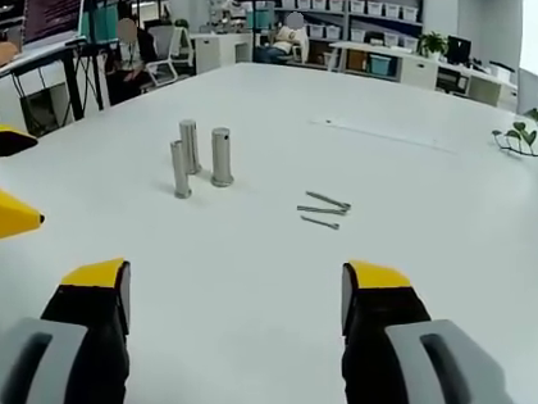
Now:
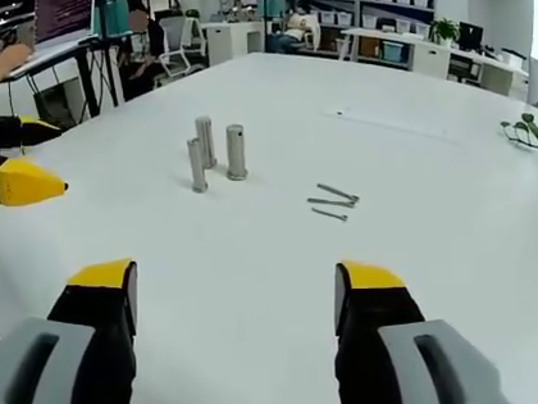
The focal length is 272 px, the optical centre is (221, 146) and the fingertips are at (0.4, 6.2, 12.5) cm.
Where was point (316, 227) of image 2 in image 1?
[307, 235]
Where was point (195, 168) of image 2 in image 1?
[178, 173]
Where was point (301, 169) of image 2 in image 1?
[291, 176]
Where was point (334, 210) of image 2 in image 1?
[326, 218]
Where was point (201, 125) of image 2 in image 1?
[186, 128]
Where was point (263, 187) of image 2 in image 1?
[250, 194]
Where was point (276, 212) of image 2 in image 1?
[264, 219]
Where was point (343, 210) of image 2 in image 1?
[335, 218]
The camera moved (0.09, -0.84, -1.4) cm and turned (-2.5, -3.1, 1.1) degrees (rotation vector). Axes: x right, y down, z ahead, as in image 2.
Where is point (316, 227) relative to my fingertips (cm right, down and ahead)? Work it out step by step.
In image 1: (307, 235)
Lens distortion: small
Corrected for the turn = (307, 235) rotated by (2.5, 3.1, -1.1) degrees = (324, 222)
Shift in x = 324 - 316 = 8 px, too small to triangulate
Depth by eye ≈ 24.5 cm
Right of the camera ≈ 9.2 cm
Down from the camera ≈ 7.9 cm
Offset = (right, down, depth) - fingertips = (9.2, 7.9, 24.5) - (0.4, 6.2, 12.5) = (8.8, 1.7, 12.0) cm
Would closing now pinch that exact spot? no
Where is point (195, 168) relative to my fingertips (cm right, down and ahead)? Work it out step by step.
In image 1: (178, 173)
Lens distortion: small
Corrected for the turn = (178, 173) rotated by (2.5, 3.1, -1.1) degrees = (193, 162)
Shift in y = 162 - 168 = -6 px, too small to triangulate
Depth by eye ≈ 30.3 cm
Right of the camera = (x - centre x) · depth / focal length = (195 - 221) · 30.3 / 272 = -2.9 cm
Down from the camera = (y - centre y) · depth / focal length = (168 - 146) · 30.3 / 272 = 2.5 cm
Offset = (right, down, depth) - fingertips = (-2.9, 2.5, 30.3) - (0.4, 6.2, 12.5) = (-3.3, -3.7, 17.8) cm
Would closing now pinch that exact spot? no
